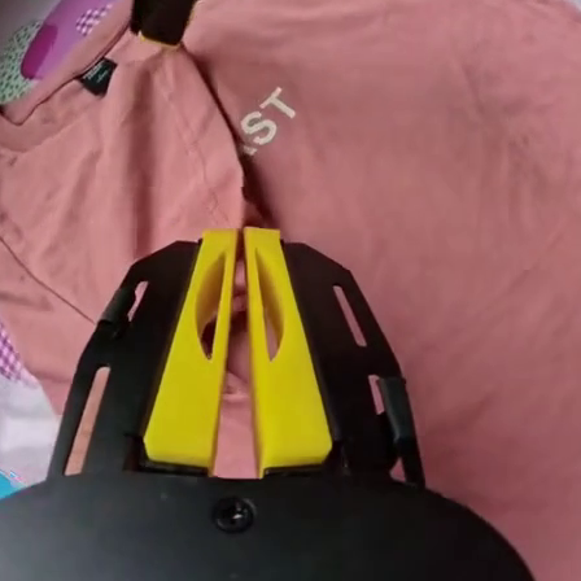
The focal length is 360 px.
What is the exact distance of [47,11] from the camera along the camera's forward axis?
0.903 ft

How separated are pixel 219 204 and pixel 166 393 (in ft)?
0.453

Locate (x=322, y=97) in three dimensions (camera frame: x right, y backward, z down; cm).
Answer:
(2.2, -20.2, -11.5)

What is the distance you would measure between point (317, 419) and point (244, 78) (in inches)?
8.59

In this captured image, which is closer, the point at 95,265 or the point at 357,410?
the point at 357,410

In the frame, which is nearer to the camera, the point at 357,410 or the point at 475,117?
the point at 357,410

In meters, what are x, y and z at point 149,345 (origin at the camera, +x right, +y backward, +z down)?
(-0.032, -0.080, 0.013)

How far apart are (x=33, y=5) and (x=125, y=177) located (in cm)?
36.2

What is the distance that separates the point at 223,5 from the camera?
0.222m

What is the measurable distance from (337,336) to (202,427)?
1.52 inches

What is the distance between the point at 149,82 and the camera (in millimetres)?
212

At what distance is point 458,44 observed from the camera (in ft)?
0.619

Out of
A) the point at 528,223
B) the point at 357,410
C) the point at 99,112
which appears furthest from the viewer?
the point at 99,112

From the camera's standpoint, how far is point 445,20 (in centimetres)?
19.0

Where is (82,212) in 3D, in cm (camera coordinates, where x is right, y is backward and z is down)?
(-14.1, -21.7, -5.1)

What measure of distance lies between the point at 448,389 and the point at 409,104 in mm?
158

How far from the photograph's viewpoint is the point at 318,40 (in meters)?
0.206

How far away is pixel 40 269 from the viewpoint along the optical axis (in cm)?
21.7

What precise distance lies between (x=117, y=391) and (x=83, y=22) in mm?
376

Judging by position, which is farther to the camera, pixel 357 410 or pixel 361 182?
pixel 361 182

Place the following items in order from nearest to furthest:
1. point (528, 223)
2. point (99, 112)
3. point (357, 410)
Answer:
point (357, 410)
point (528, 223)
point (99, 112)

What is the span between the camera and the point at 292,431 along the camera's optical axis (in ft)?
0.233

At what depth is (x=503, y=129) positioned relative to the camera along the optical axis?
0.597ft
